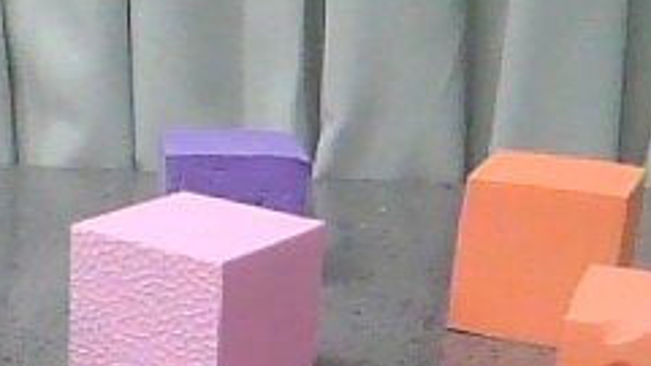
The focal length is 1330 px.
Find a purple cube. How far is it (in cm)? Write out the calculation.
Pixel: (259, 166)
Edge pixels: (164, 172), (307, 172)
Size in the image = 307 - 164 = 143 px
Actual size ≈ 5.9 cm
Distance from the camera = focal length × actual size / size in the image = 1330 × 5.9 / 143 = 54.9 cm
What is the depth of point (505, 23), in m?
0.74
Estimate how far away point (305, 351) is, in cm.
45.5
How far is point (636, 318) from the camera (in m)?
0.36
